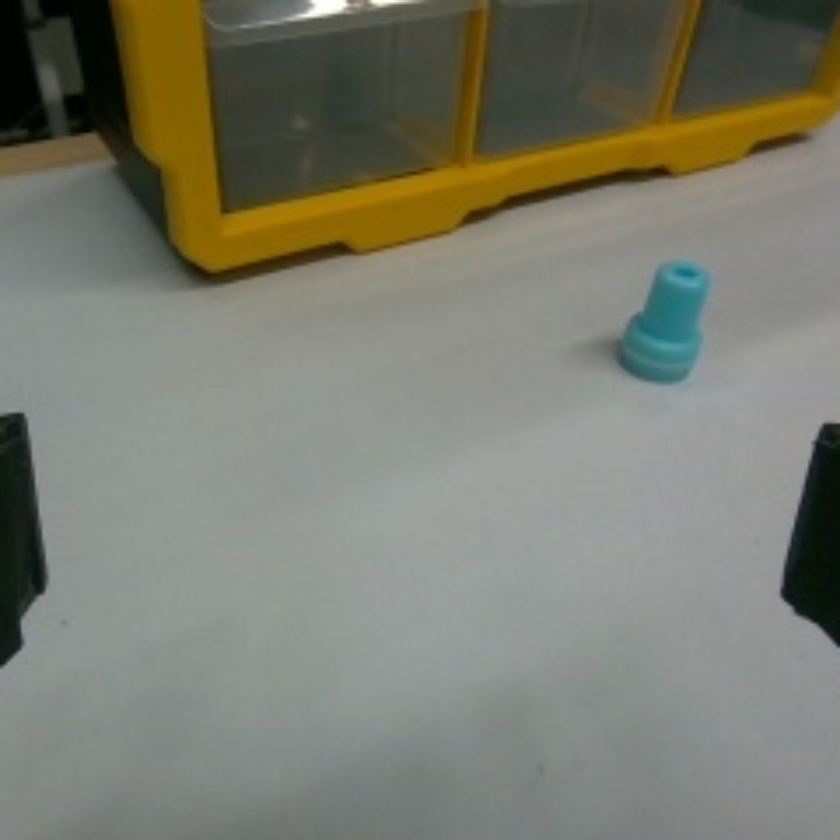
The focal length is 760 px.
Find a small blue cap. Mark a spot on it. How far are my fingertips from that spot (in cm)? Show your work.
Where the fingertips would meet: at (407, 471), depth ≈ 11.4 cm
Small blue cap: at (659, 341), depth ≈ 26.2 cm
Ahead = object depth − fingertip depth = 26.2 − 11.4 = 14.8 cm
Right of the fingertips ≈ 10.0 cm
Down from the fingertips ≈ -3.5 cm
Total distance = √(ahead² + right² + down²) = √(14.8² + 10.0² + (-3.5)²) = 18.2 cm
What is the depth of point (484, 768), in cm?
16.6
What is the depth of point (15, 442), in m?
0.082
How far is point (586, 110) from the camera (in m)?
0.360
